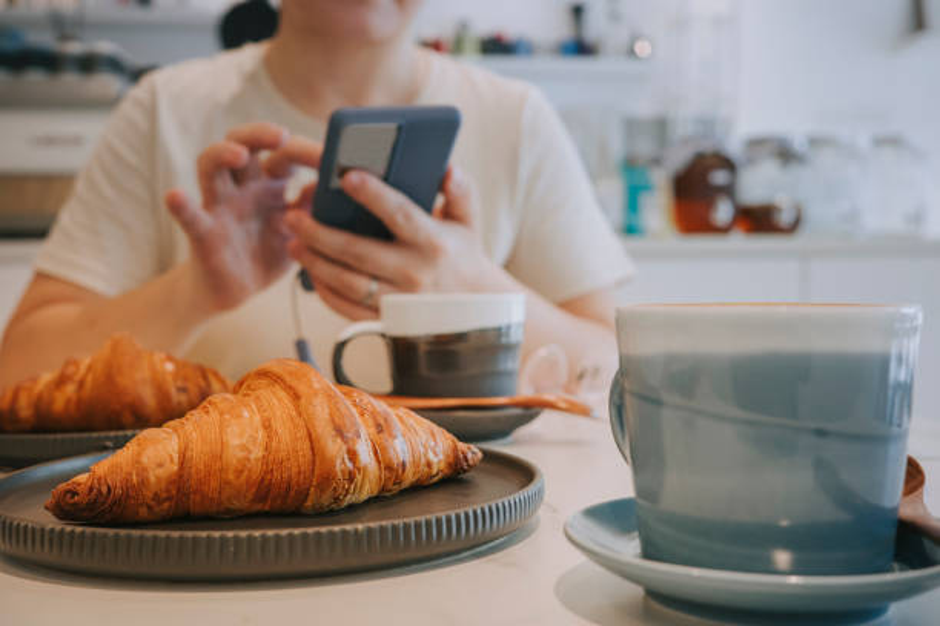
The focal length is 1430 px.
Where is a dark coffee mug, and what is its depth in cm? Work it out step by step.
Position in the image: (446, 342)
Edge pixels: (334, 347), (521, 341)
Size in pixels = sqrt((521 - 334)**2 + (347 - 341)**2) = 187 px
Actual size ~ 9.9 cm
Depth = focal length * actual size / size in pixels = 1430 * 9.9 / 187 = 75.7 cm
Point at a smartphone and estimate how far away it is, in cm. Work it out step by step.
Position in the image: (384, 157)
Edge pixels: (312, 207), (458, 111)
Size in pixels = sqrt((458 - 312)**2 + (207 - 111)**2) = 175 px
Actual size ~ 10.7 cm
Depth = focal length * actual size / size in pixels = 1430 * 10.7 / 175 = 87.4 cm
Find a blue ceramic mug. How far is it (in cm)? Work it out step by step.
Position in the image: (767, 433)
Edge pixels: (610, 411), (905, 451)
Size in pixels = sqrt((905 - 610)**2 + (451 - 411)**2) = 298 px
Actual size ~ 9.9 cm
Depth = focal length * actual size / size in pixels = 1430 * 9.9 / 298 = 47.5 cm
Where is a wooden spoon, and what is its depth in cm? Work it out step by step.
Position in the image: (493, 402)
Edge pixels: (375, 396), (590, 407)
Size in pixels = sqrt((590 - 375)**2 + (407 - 396)**2) = 215 px
Actual size ~ 11.3 cm
Depth = focal length * actual size / size in pixels = 1430 * 11.3 / 215 = 75.2 cm
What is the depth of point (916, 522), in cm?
48.8
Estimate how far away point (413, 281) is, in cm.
94.3
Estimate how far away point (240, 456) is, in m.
0.526
